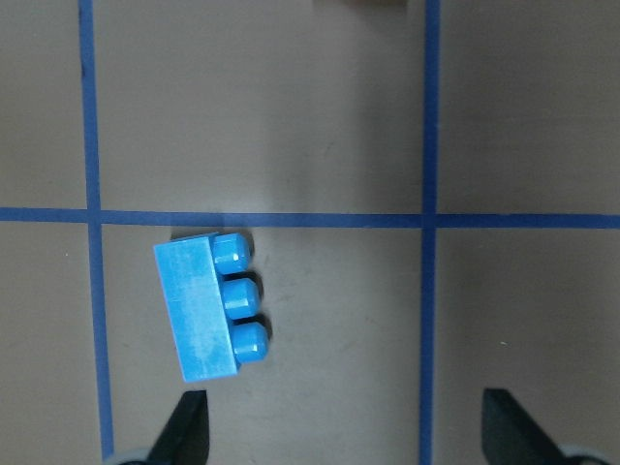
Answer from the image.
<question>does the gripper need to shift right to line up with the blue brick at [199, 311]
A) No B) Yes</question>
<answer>A)</answer>
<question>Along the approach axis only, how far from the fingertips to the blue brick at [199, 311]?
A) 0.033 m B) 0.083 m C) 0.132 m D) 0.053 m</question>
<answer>C)</answer>
